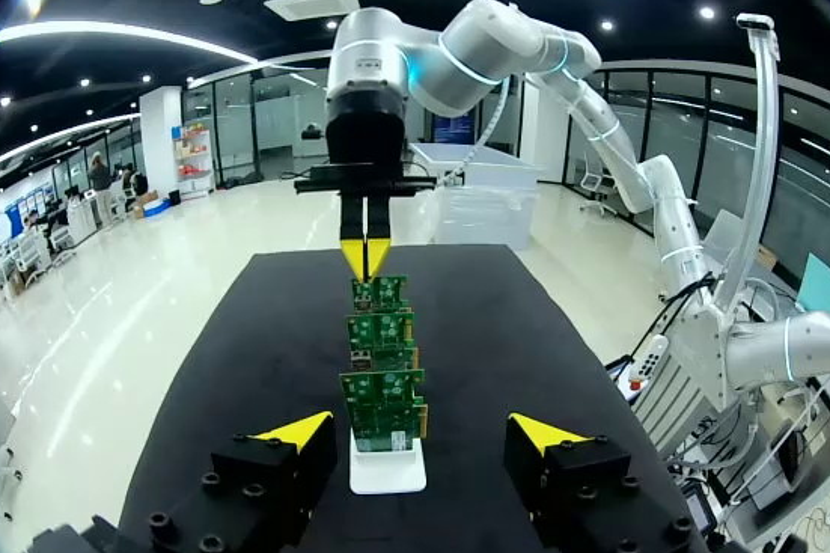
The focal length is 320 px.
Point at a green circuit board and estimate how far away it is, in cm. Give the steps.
Location: (387, 412)
Endpoints: (350, 413), (427, 408)
Span in pixels = √((427 − 350)² + (413 − 408)²) = 77 px
Real span ≈ 6.6 cm
Depth = focal length × real span ÷ span in pixels = 320 × 6.6 ÷ 77 = 27.4 cm
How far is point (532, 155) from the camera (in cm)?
477.8
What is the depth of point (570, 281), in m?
2.438
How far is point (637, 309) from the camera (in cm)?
211.7
